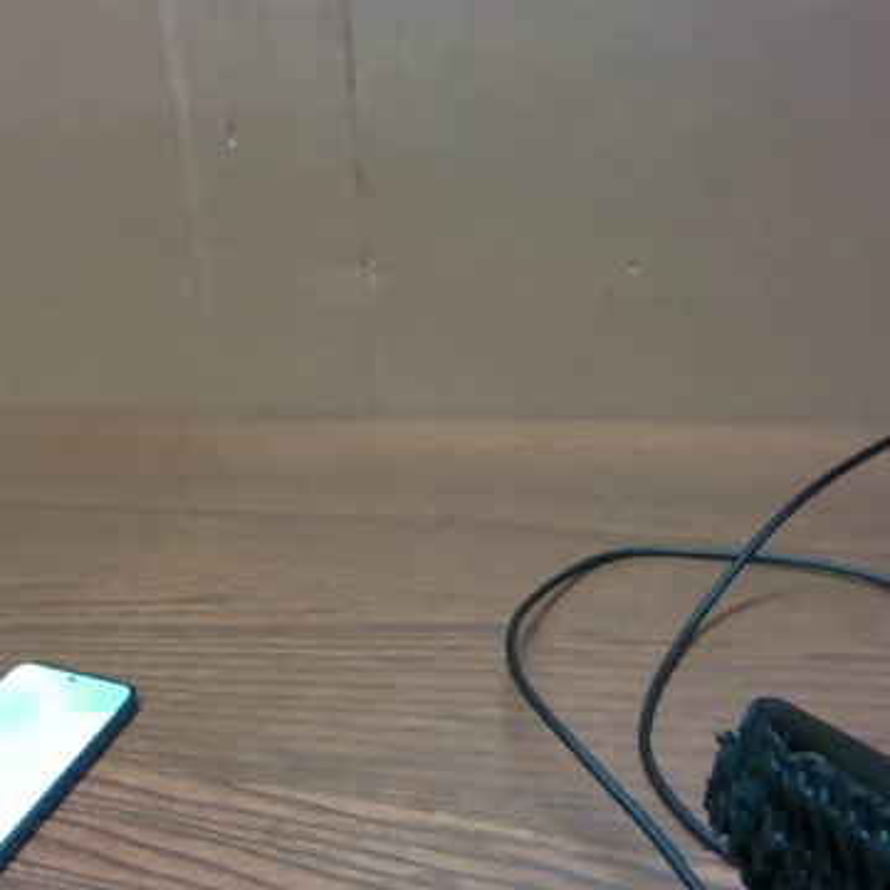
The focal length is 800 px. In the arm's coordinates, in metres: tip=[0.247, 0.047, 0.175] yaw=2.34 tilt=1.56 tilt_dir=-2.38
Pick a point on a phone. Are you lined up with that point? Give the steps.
Phone: at (35, 730)
Spot straight below the gripper: below the picture
Gap right in the picture ≈ -0.157 m
Gap up in the picture ≈ 0.194 m
Picture right, in the arm's axes = (cos(yaw), sin(yaw)) = (cos(2.34), sin(2.34)) = (-0.696, 0.718)
Picture up, in the arm's axes = (-sin(yaw), cos(yaw)) = (-0.718, -0.696)
Move = gap right * picture right + gap up * picture up = -0.157 * (-0.696, 0.718) + 0.194 * (-0.718, -0.696) = (-0.030, -0.248) m
Target = tip + move = (0.247, 0.047) + (-0.030, -0.248) = (0.217, -0.201) m
Distance to move = sqrt((-0.030)^2 + (-0.248)^2) = 0.250 m
Lined up (within 0.02 m)? 0.250 >= 0.02, so no
